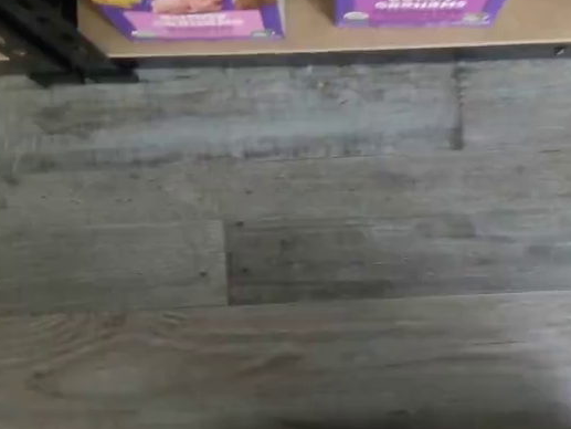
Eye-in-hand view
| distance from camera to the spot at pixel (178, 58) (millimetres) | 674 |
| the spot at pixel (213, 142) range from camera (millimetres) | 677 |
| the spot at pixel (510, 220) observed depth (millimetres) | 644 |
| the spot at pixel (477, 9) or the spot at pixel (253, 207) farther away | spot at pixel (253, 207) |
